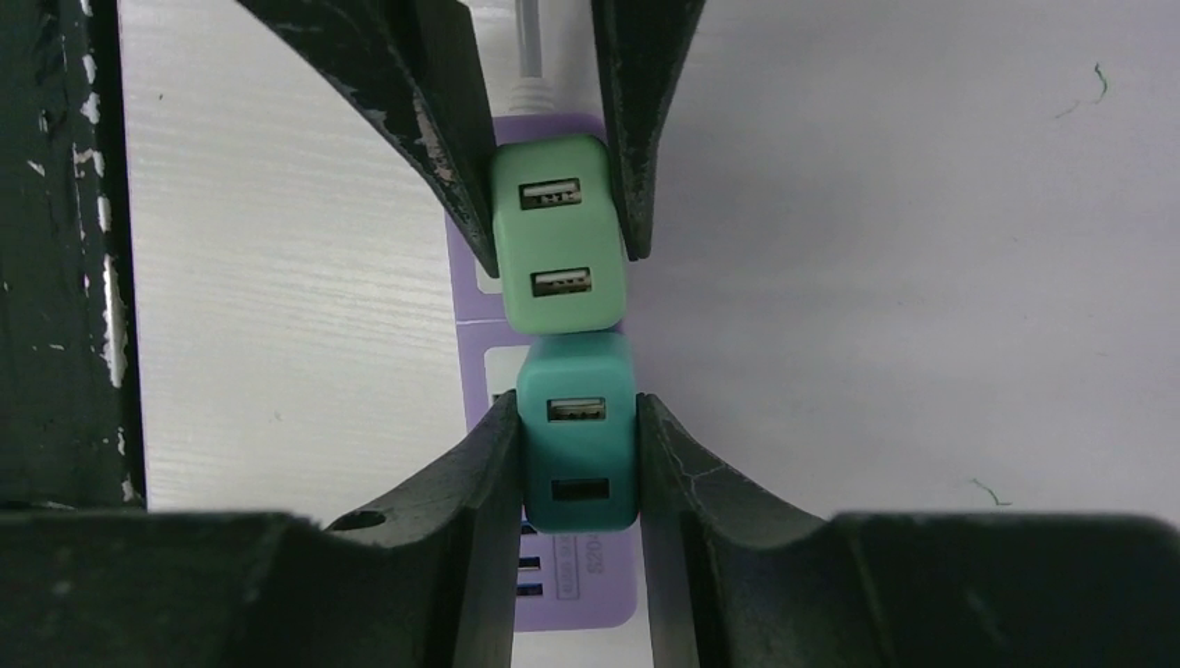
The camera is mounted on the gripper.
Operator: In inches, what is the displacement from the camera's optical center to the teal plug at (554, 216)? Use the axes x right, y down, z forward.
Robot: [-0.3, -0.9, 4.7]
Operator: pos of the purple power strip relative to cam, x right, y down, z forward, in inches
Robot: [-0.1, 2.9, 7.4]
